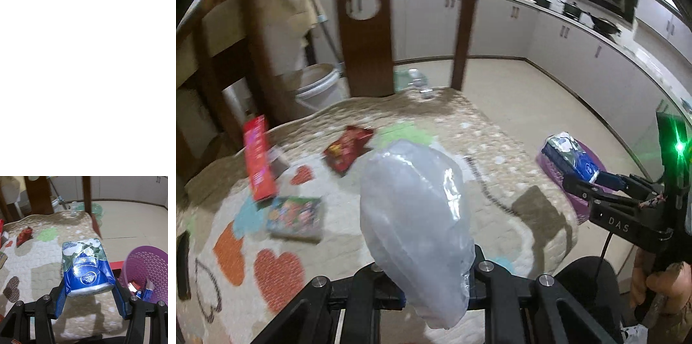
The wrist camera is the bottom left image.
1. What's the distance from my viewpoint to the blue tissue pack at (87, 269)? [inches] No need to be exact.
4 inches
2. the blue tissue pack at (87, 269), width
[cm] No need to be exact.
5 centimetres
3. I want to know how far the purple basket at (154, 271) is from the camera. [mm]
326 millimetres
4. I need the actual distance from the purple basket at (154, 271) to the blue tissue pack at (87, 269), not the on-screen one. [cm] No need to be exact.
35 centimetres
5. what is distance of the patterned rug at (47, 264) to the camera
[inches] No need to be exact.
9 inches
